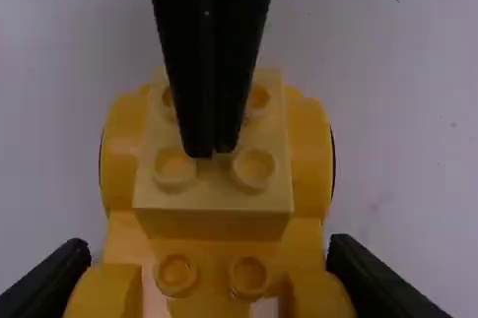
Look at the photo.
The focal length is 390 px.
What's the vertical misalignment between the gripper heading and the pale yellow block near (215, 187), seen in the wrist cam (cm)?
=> Moving 3.0 cm up aligns it.
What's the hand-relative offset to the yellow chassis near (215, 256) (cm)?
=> It's 0.0 cm to the right, 1.1 cm up and 1.0 cm back.
